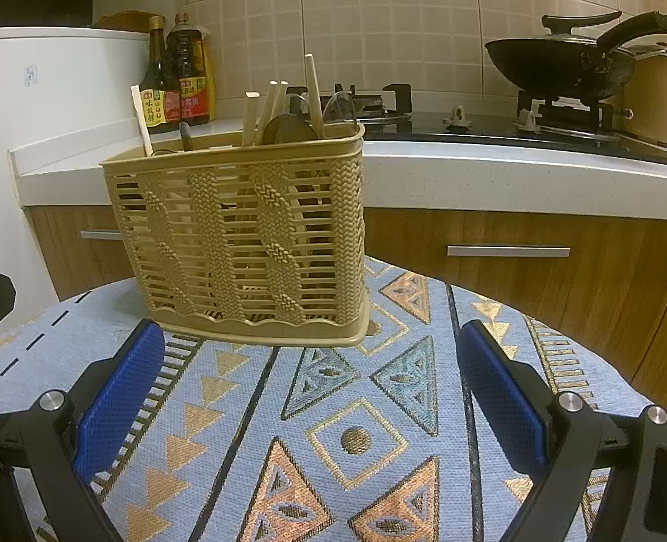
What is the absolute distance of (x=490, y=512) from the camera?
138 mm

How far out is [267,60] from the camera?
0.803 meters

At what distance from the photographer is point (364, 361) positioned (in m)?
0.245

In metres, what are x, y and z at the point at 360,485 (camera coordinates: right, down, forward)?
(0.015, 0.111, 0.163)

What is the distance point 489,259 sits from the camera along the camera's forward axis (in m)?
0.362

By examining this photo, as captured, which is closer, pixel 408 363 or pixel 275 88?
pixel 275 88

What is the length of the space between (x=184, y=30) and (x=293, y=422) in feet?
2.838

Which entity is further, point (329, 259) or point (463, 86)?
point (463, 86)

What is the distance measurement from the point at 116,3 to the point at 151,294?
3.461ft

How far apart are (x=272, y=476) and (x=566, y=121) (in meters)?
0.655

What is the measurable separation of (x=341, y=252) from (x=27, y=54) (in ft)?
2.042

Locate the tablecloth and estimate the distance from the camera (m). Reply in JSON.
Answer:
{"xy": [374, 462], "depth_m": 0.175}

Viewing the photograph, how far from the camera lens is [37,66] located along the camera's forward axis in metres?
0.384

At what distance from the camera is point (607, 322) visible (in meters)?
0.379

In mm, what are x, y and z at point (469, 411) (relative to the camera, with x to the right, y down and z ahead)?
(82, 86, 197)

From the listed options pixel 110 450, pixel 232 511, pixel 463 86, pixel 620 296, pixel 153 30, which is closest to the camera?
pixel 110 450

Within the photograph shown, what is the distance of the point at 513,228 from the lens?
337 mm

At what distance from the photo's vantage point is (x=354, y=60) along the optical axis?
30.64 inches
